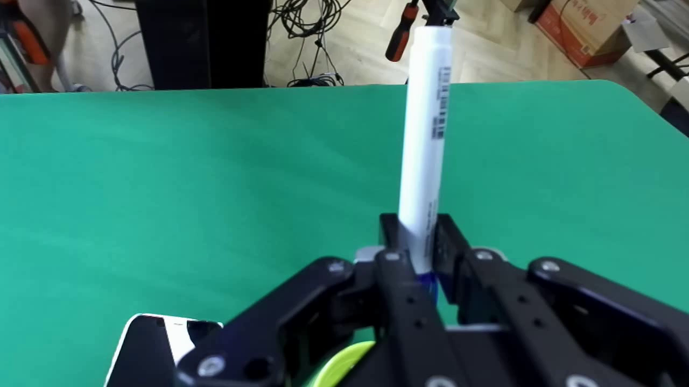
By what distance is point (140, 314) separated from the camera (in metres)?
0.307

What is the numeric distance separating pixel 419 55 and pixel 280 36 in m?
1.733

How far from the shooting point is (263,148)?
16.93 inches

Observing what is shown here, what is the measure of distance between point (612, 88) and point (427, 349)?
0.773m

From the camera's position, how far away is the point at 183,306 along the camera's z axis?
32.1cm

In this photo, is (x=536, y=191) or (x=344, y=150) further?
(x=536, y=191)

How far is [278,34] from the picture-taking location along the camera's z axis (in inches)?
67.80

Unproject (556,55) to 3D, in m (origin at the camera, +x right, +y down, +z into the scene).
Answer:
(1.210, -0.811, 2.277)

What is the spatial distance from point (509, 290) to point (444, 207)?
349 millimetres

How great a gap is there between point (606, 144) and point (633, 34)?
198.2cm

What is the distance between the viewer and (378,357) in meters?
0.087

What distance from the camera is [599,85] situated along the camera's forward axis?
26.51 inches

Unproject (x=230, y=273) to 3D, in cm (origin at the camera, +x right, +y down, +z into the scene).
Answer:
(-10.2, 6.9, 34.5)

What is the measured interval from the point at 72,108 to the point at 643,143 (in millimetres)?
763

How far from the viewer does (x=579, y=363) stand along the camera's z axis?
7.4 cm

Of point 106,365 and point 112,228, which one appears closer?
point 106,365

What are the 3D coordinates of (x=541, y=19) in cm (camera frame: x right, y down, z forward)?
(119.0, -107.8, 241.1)

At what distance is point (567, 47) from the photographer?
2.292 meters

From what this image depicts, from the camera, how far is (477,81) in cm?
195.1

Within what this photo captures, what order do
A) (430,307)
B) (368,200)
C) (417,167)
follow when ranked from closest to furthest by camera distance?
1. (430,307)
2. (417,167)
3. (368,200)

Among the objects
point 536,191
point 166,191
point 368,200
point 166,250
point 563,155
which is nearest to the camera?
point 166,250

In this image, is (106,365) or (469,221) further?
(469,221)

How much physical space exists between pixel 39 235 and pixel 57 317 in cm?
7.6
